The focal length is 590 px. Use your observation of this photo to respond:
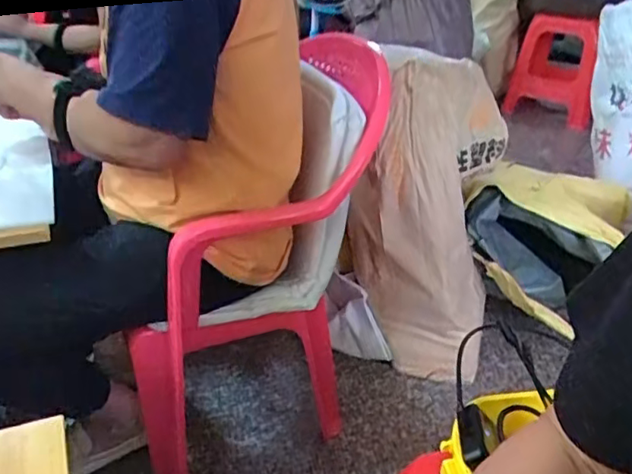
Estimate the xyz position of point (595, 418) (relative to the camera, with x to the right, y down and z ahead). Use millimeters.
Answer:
(159, 103, 333)

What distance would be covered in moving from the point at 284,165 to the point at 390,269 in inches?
15.38

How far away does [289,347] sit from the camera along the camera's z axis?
120.7 cm

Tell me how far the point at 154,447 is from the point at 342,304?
466 millimetres

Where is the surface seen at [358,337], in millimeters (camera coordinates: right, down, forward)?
(84, 200, 1168)

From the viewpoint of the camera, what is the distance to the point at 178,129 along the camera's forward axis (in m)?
0.79

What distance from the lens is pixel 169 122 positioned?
0.74 meters

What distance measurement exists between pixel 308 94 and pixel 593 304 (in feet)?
1.82

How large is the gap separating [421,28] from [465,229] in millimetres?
575

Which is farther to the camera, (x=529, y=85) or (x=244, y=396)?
(x=529, y=85)

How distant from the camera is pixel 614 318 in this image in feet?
1.06

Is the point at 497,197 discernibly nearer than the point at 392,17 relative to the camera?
Yes

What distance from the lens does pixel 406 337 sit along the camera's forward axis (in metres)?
1.18

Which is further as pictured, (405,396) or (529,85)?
(529,85)

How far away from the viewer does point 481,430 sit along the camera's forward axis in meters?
0.58

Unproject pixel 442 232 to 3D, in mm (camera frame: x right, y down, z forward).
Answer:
(232, -9, 1078)

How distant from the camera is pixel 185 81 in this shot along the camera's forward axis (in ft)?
1.98

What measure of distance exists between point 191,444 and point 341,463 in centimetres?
26.3

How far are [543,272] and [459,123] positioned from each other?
0.42 m

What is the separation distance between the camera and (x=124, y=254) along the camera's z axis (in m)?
0.77

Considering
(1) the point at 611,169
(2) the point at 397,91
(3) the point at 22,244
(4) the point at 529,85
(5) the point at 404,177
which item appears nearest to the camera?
(3) the point at 22,244

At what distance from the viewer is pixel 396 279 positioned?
1.14m

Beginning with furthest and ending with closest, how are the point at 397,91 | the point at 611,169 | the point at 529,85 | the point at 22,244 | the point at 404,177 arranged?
1. the point at 529,85
2. the point at 611,169
3. the point at 404,177
4. the point at 397,91
5. the point at 22,244
